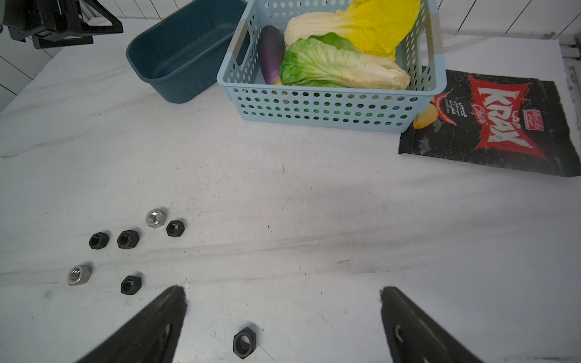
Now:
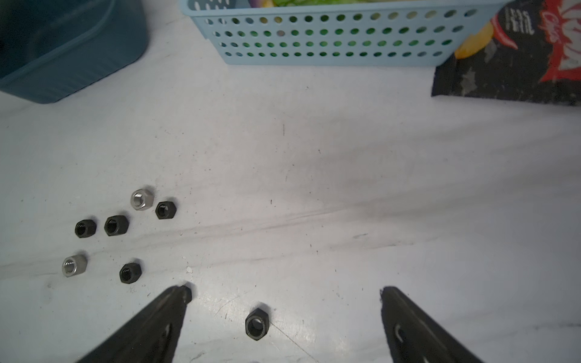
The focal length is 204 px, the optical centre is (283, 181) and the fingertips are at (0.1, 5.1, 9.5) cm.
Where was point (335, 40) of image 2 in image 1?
[324, 109]
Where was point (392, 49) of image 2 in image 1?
[366, 118]
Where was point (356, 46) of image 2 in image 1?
[340, 114]
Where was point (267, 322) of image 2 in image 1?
[254, 341]
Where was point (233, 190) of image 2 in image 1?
[236, 215]
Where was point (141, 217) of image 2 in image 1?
[151, 234]
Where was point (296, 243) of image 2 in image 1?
[287, 265]
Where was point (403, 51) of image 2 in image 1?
[374, 120]
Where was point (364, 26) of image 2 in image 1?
[344, 102]
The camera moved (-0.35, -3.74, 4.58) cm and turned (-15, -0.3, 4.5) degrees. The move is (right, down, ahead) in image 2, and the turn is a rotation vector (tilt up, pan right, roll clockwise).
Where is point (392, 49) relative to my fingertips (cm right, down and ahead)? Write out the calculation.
Match in image 1: (366, 118)
Lens distortion: small
With the camera's turn undone = (366, 118) rotated by (15, 0.3, -4.5) degrees = (370, 45)
Parallax in x = 370 − 392 = -22 px
Pixels from centre = 370 − 283 = 87 px
Depth = (focal length × move right − pixels from centre × move ahead) ÷ parallax = (204 × (-0.35) − 87 × 4.58) ÷ (-22) = (-71.4 − 398.46) ÷ (-22) = -469.86 ÷ (-22) = 21.4 cm
Right of the camera ≈ 11.5 cm
Down from the camera ≈ -13.0 cm
From the fingertips = (right, down, depth) − fingertips = (11.5, -13.0, 21.4) − (0.1, 5.1, 9.5) = (11.4, -18.1, 11.9) cm
Between the fingers? no
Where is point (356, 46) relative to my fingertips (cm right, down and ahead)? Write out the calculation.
Match in image 1: (340, 114)
Lens distortion: small
With the camera's turn undone = (340, 114) rotated by (15, 0.3, -4.5) degrees = (341, 42)
Parallax in x = 341 − 356 = -15 px
Pixels from centre = 341 − 283 = 58 px
Depth = (focal length × move right − pixels from centre × move ahead) ÷ parallax = (204 × (-0.35) − 58 × 4.58) ÷ (-15) = (-71.4 − 265.64) ÷ (-15) = -337.04 ÷ (-15) = 22.5 cm
Right of the camera ≈ 8.2 cm
Down from the camera ≈ -14.0 cm
From the fingertips = (right, down, depth) − fingertips = (8.2, -14.0, 22.5) − (0.1, 5.1, 9.5) = (8.1, -19.1, 13.0) cm
Between the fingers? no
